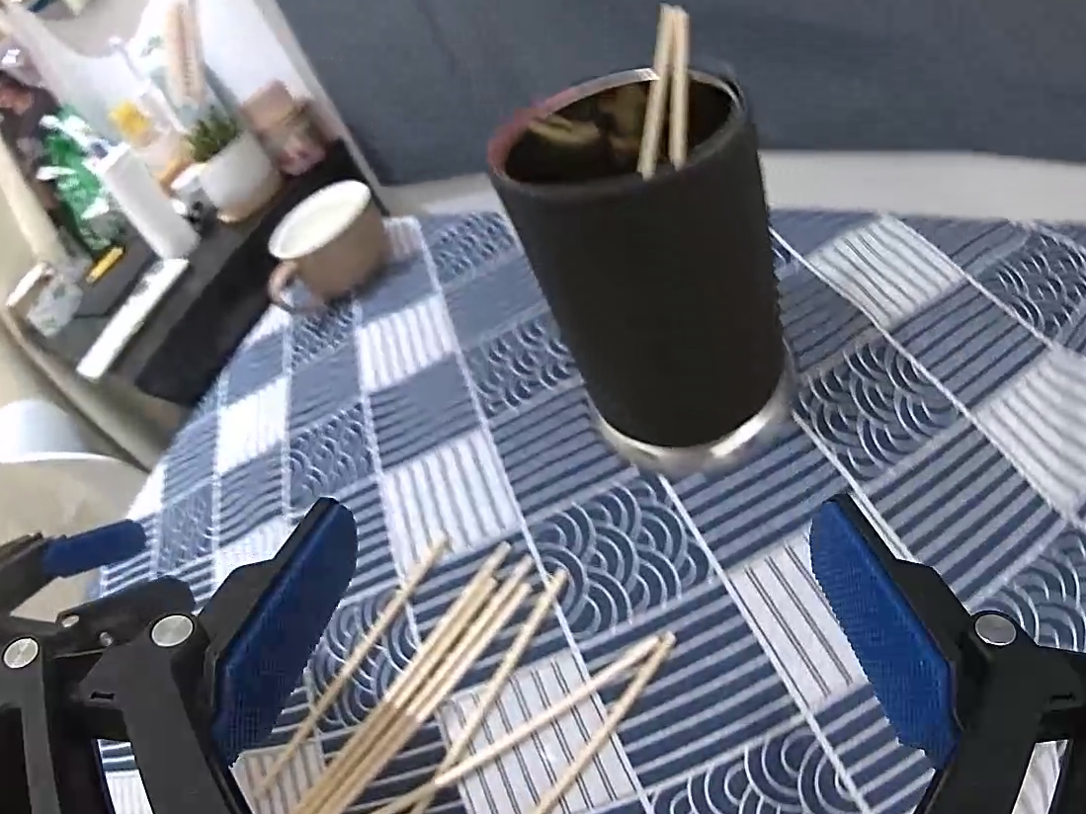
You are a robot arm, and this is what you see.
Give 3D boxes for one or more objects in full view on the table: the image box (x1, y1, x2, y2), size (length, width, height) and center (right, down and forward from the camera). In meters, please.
1. black tumbler cup: [489, 69, 792, 473]; [0.100, 0.092, 0.160]; [0.054, -0.052, 0.266] m

